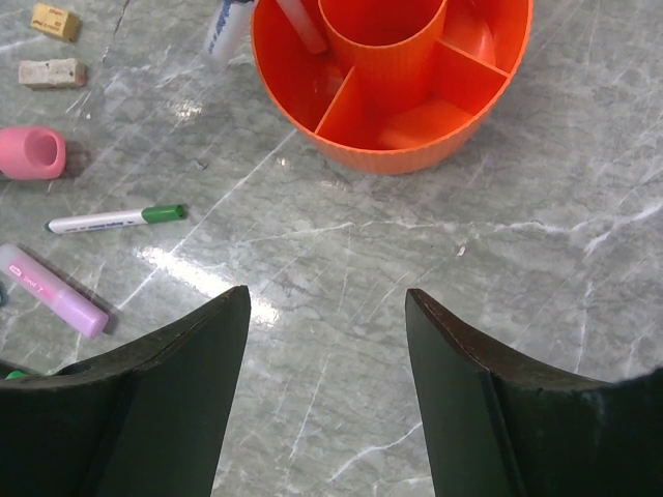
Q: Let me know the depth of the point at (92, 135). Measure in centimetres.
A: 34.6 cm.
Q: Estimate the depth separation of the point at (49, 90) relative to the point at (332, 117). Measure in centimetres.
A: 13.0 cm.
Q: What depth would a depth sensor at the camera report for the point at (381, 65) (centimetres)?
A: 20.6 cm.
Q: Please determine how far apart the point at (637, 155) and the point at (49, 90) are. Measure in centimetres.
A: 47.4 cm.
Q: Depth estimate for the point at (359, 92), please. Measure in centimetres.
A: 24.1 cm.
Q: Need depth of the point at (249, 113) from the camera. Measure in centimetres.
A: 32.4 cm.
